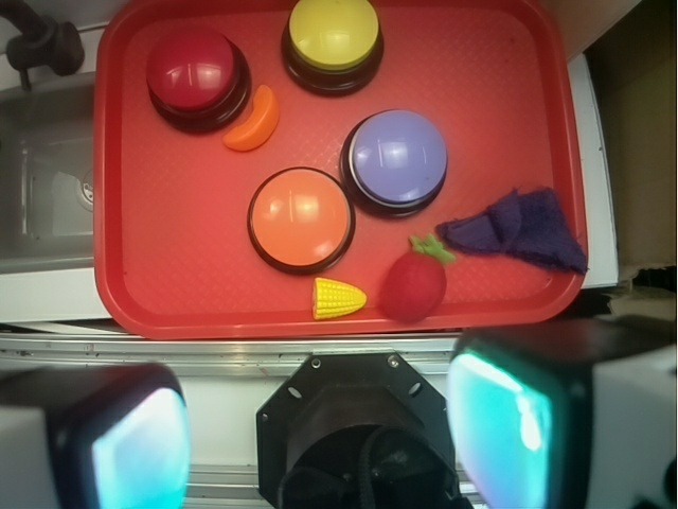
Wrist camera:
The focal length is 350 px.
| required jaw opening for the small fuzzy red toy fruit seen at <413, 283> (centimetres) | 5 |
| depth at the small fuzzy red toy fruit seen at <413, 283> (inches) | 10 |
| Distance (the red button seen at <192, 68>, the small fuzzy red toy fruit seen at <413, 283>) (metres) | 0.23 |
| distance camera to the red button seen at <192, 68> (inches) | 10 |
